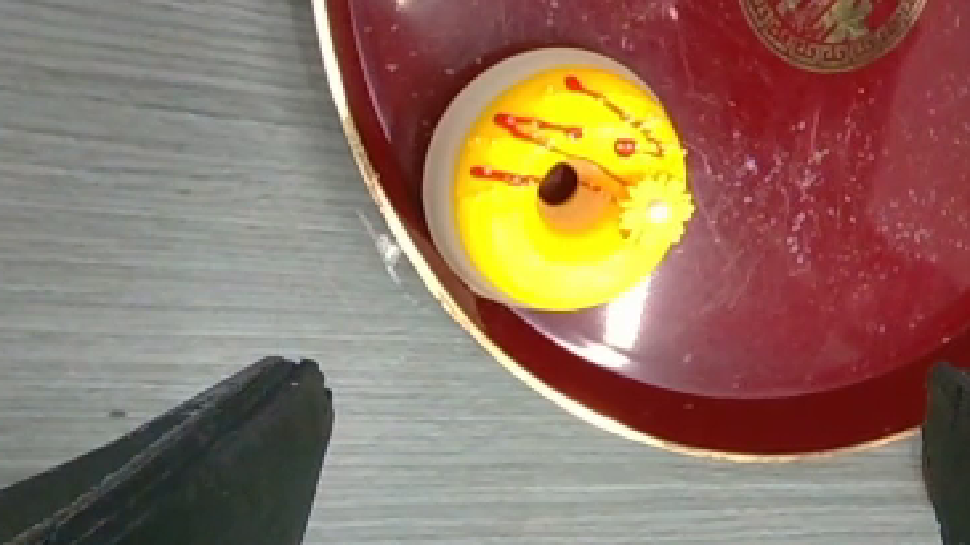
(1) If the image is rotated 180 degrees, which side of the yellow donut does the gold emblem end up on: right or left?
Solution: left
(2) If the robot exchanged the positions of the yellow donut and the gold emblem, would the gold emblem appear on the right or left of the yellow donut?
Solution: left
